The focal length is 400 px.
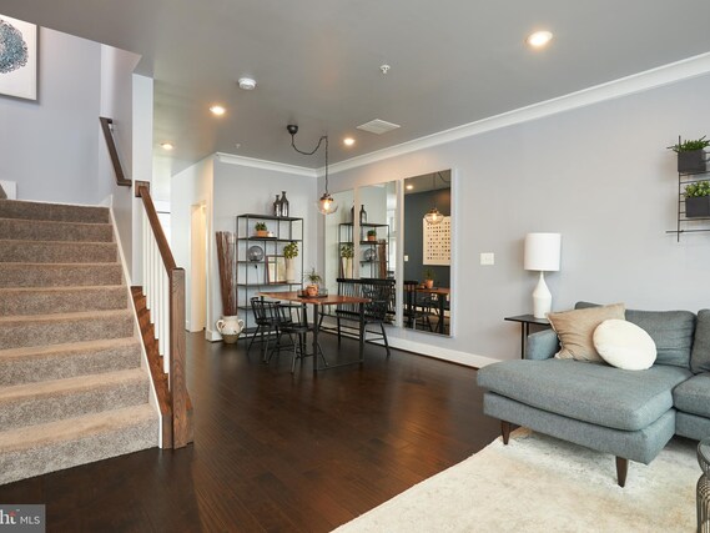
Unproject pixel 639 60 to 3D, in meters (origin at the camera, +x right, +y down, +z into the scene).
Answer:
(2.15, -1.55, 3.02)

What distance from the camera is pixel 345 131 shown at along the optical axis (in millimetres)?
4790

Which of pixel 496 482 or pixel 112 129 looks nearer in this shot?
pixel 496 482

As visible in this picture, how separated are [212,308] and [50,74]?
358 centimetres

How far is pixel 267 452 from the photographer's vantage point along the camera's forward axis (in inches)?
99.5

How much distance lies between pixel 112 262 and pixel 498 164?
13.2 ft

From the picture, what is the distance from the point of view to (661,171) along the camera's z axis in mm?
3191

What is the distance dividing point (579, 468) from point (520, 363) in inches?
26.4

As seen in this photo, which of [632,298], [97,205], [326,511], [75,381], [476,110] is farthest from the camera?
[97,205]

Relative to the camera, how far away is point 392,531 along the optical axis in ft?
5.81

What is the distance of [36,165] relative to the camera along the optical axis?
16.3 ft

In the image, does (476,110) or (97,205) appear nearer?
(476,110)

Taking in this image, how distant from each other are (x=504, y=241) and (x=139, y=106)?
368 centimetres

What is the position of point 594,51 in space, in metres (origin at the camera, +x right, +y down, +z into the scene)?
(1.73, -1.55, 2.89)

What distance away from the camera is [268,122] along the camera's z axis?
4.50m

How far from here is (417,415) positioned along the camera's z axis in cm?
315

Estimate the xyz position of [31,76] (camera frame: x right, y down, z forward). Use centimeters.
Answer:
(-391, -230, 491)

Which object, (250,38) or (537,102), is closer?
(250,38)

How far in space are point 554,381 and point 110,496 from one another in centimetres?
250

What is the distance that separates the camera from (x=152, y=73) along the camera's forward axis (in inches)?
132

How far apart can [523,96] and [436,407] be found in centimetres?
291

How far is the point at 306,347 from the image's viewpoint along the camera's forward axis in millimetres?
5377

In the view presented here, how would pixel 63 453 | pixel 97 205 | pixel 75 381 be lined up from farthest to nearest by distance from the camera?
pixel 97 205 > pixel 75 381 > pixel 63 453
